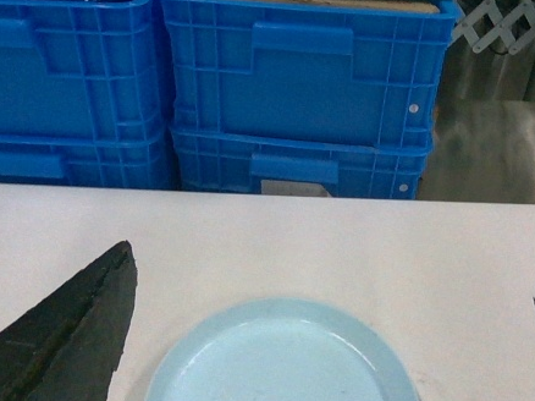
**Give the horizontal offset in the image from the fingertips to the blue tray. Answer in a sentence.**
To line the gripper up with the blue tray, it needs to move 0.7 inches to the left.

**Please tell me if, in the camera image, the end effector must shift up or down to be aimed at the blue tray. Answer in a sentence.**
As shown by the wrist cam, the gripper reaches the blue tray in aim by moving down.

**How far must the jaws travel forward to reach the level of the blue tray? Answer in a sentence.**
The approach depth from the fingertips to the blue tray is about 6.1 inches.

